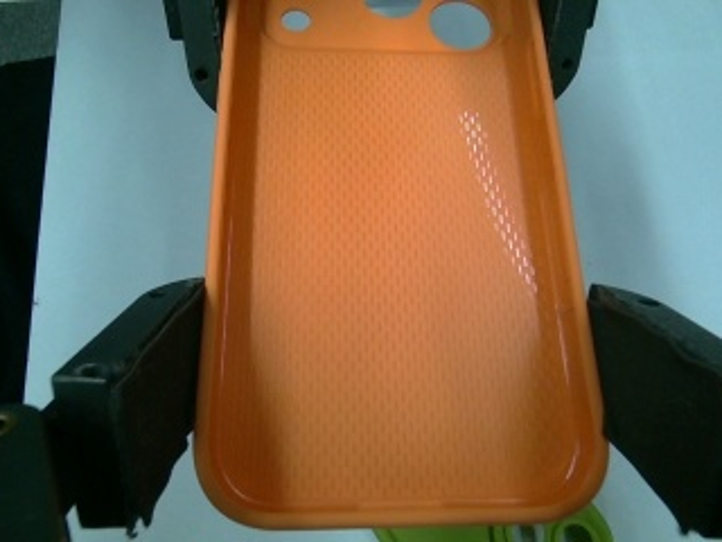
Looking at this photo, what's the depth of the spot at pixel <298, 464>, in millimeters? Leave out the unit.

82

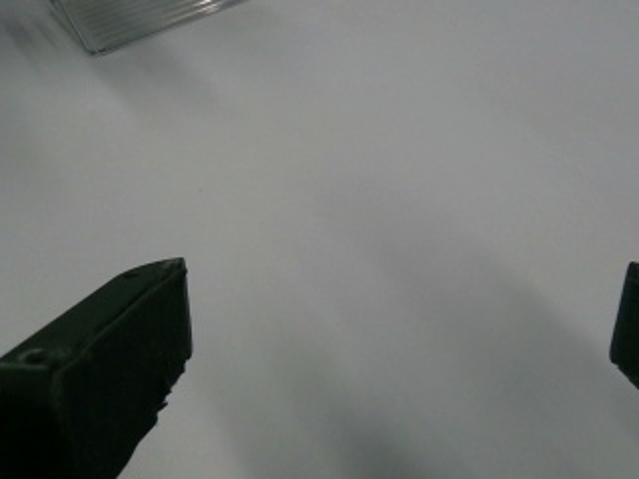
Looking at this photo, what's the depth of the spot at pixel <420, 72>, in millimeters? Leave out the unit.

267

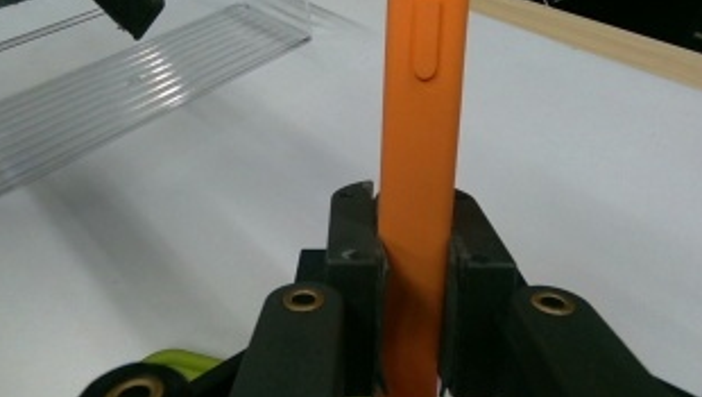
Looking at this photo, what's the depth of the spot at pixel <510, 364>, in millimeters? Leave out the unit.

72

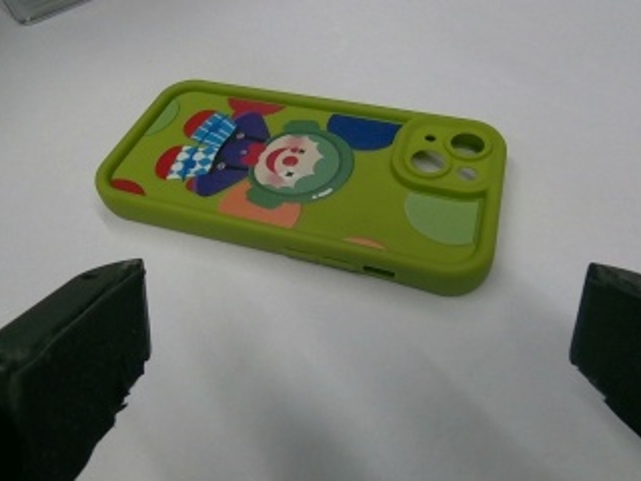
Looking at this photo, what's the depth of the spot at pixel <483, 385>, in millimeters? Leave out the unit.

125

